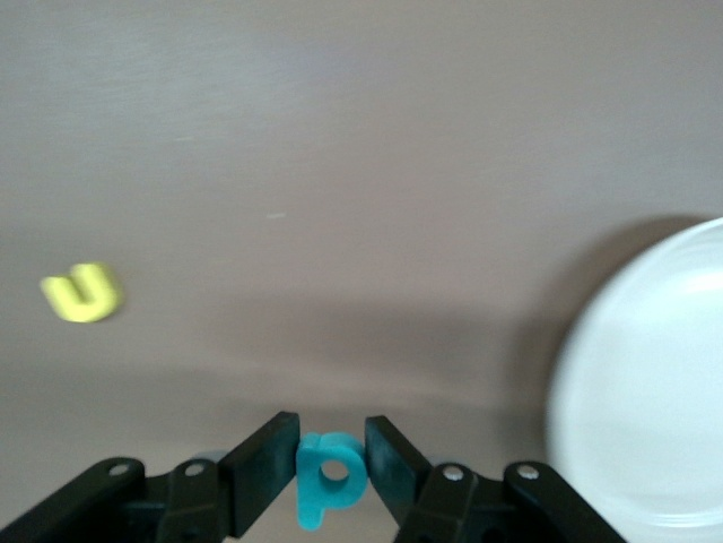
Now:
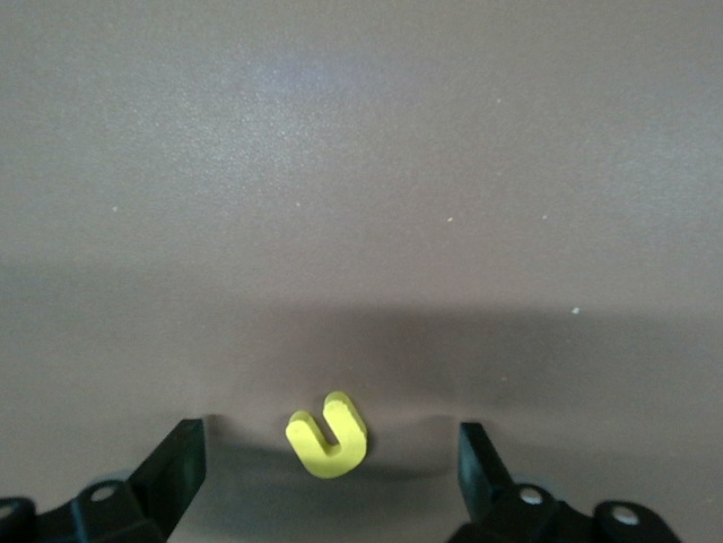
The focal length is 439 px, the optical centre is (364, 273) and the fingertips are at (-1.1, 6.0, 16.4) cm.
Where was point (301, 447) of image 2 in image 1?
[52, 293]
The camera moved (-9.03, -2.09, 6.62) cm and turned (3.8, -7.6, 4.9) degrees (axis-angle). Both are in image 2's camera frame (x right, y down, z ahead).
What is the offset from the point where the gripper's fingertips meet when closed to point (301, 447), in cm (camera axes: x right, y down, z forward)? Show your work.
In image 1: (52, 293)
Lens distortion: small
Corrected for the turn = (52, 293) rotated by (-3.8, 7.6, -4.9) degrees = (134, 342)
Shift in x = 134 - 301 = -167 px
Pixels from centre = 134 - 364 = -230 px
Depth = (focal length × move right - pixels from centre × move ahead) / shift = (439 × (-9.03) - (-230) × 6.62) / (-167) = (-3964.17 - (-1522.6)) / (-167) = -2441.57 / (-167) = 14.6 cm
Right of the camera = (x - centre x) × depth / focal length = (301 - 364) × 14.6 / 439 = -2.1 cm
Down from the camera = (y - centre y) × depth / focal length = (447 - 273) × 14.6 / 439 = 5.8 cm
From the fingertips = (right, down, depth) - fingertips = (-2.1, 5.8, 14.6) - (-1.1, 6.0, 16.4) = (-1.0, -0.2, -1.8) cm
Is that point where the fingertips would close? yes
